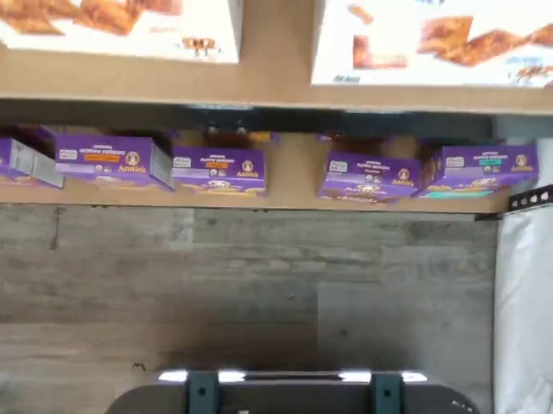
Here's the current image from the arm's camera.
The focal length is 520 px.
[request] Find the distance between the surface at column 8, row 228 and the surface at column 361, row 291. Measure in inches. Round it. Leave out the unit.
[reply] 27
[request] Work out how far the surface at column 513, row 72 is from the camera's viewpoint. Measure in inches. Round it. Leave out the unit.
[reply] 11
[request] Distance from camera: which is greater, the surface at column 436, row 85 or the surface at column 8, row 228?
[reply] surface at column 8, row 228
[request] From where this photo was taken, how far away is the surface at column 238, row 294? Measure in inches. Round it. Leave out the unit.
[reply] 40
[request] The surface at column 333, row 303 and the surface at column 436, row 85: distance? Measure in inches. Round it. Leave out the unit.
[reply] 29
